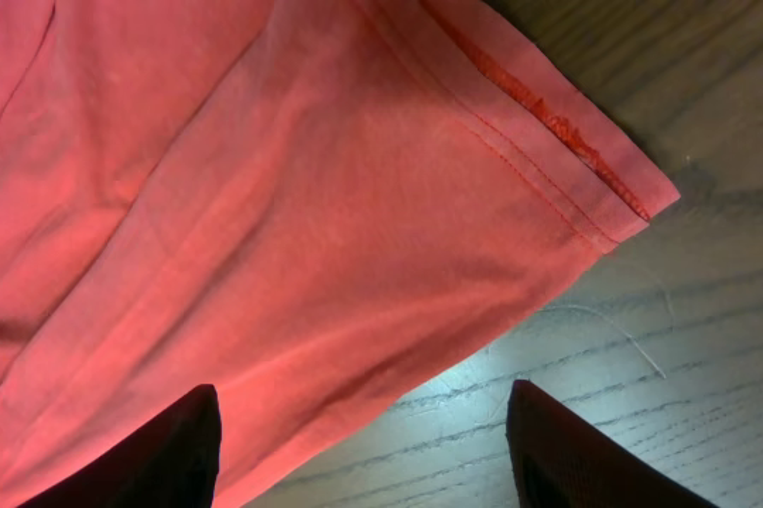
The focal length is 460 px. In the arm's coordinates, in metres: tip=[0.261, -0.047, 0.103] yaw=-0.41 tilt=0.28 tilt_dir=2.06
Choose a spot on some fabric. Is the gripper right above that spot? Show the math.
Fabric: pixel (259, 196)
Where the gripper would land: (418, 265)
Gap right in the image ≈ -0.076 m
Gap up in the image ≈ 0.028 m
Image right, in the arm's axes = (cos(yaw), sin(yaw)) = (cos(-0.41), sin(-0.41)) = (0.917, -0.399)
Image up, in the arm's axes = (-sin(yaw), cos(yaw)) = (0.399, 0.917)
Move = gap right × image right + gap up × image up = -0.076 × (0.917, -0.399) + 0.028 × (0.399, 0.917) = (-0.059, 0.056) m
Target = tip + move = (0.261, -0.047) + (-0.059, 0.056) = (0.202, 0.009) m
Length of the move = √((-0.059)² + 0.056²) = 0.081 m
Lined up (within 0.02 m)? 0.081 ≥ 0.02, so no
